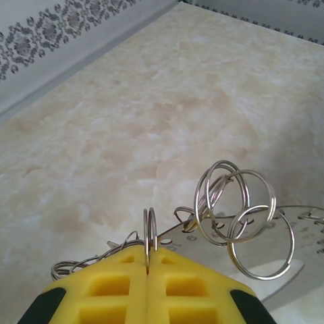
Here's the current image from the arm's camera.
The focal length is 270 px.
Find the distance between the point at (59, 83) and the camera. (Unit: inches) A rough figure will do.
19in
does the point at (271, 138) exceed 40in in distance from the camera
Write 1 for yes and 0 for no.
0
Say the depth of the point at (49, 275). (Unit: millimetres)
282mm
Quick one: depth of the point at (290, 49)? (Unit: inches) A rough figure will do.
23in
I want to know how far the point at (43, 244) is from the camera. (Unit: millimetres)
302mm
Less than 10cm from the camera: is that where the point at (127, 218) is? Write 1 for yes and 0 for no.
0
